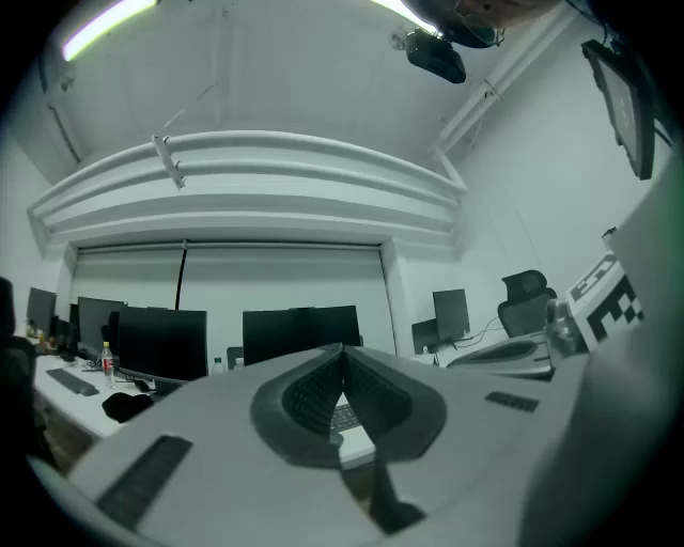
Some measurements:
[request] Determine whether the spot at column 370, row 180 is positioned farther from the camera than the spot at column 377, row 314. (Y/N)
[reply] N
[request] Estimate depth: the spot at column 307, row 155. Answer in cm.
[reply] 135.0 centimetres
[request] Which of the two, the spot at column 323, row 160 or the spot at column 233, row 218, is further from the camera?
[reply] the spot at column 323, row 160
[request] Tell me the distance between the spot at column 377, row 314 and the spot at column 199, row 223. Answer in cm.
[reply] 157.9 centimetres
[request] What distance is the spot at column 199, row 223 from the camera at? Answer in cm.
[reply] 91.1 centimetres
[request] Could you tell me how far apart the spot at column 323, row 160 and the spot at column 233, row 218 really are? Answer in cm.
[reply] 98.3 centimetres
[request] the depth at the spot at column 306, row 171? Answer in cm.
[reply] 91.7 centimetres
